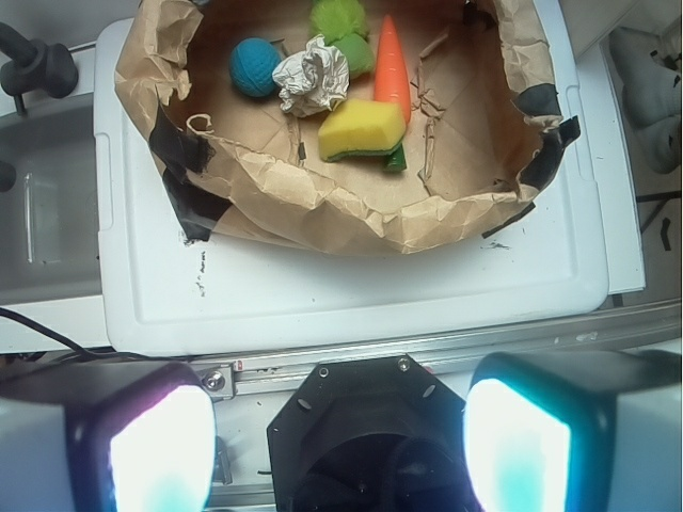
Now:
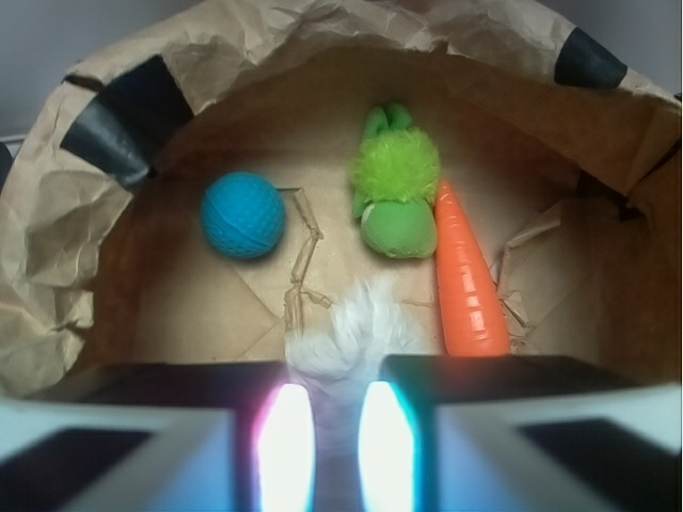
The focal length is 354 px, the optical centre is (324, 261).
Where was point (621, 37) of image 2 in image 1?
out of view
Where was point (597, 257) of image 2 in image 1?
[480, 61]
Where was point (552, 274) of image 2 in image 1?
[453, 76]
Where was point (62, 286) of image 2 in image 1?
[174, 62]
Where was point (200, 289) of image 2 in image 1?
[228, 115]
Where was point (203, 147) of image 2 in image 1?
[218, 22]
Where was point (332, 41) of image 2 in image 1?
out of view
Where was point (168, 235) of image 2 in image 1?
[201, 85]
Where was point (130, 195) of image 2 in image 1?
[201, 16]
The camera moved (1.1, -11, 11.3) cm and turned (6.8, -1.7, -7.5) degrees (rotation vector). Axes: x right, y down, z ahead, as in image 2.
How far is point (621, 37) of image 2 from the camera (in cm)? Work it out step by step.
Match in image 1: out of view, so can't triangulate
Depth by eye: about 20.7 cm
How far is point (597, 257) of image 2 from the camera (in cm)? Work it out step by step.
Match in image 1: (480, 61)
Lens distortion: too large to triangulate
Depth by eye: about 17.7 cm
